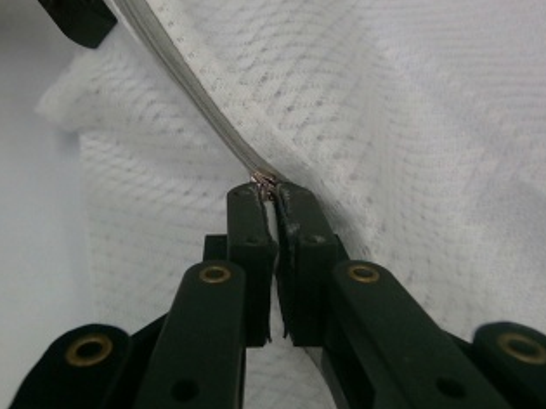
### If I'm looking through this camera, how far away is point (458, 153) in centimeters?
14.6 centimetres

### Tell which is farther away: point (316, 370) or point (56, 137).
Point (56, 137)

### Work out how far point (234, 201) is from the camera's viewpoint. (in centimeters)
9.1 centimetres

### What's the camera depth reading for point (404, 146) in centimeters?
14.9 centimetres

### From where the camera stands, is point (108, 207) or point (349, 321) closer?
Point (349, 321)

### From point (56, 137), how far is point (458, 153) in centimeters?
18.5 centimetres

